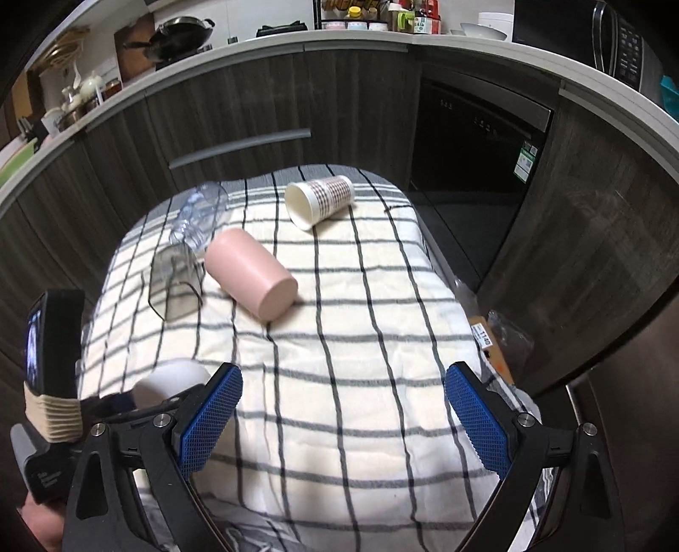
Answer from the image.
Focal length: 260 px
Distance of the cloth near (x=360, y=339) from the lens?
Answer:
about 27.6 centimetres
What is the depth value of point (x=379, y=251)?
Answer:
about 35.7 centimetres
